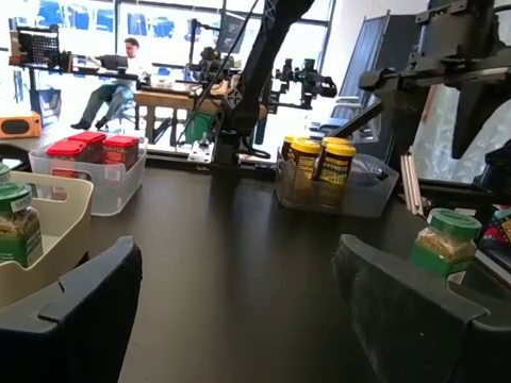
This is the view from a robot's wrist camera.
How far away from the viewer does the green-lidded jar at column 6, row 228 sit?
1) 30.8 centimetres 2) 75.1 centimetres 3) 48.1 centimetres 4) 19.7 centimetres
1
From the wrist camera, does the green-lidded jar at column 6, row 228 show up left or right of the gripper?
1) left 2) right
1
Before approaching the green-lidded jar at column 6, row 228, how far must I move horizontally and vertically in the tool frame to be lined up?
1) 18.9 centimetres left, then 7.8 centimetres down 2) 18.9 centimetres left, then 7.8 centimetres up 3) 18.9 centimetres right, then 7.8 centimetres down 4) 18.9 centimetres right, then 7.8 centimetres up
1
